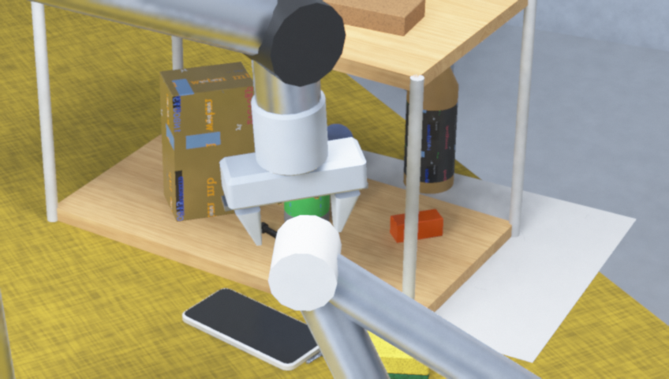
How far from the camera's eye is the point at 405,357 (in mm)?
1828

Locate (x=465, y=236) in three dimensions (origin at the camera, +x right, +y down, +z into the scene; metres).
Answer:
(0.148, 0.053, 2.058)

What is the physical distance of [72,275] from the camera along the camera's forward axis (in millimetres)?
2005

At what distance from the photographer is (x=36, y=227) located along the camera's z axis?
6.868 feet

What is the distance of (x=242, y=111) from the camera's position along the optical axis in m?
2.03

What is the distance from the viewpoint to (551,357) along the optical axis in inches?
74.00

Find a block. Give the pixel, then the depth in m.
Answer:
[426, 225], 2.043 m

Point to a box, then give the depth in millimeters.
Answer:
(203, 134), 2032 millimeters

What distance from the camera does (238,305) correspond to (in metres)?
1.94

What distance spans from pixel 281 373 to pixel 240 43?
0.45 meters

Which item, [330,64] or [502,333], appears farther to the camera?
[502,333]

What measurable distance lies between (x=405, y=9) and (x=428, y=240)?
0.32 metres

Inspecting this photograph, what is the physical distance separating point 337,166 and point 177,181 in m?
0.46

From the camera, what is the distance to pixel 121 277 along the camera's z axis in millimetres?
2002

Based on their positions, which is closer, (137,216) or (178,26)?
(178,26)

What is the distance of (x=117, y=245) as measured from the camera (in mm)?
2062

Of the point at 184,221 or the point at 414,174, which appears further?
the point at 184,221

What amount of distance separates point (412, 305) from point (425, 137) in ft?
2.36

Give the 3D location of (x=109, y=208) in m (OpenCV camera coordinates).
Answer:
(-0.261, 0.022, 2.103)
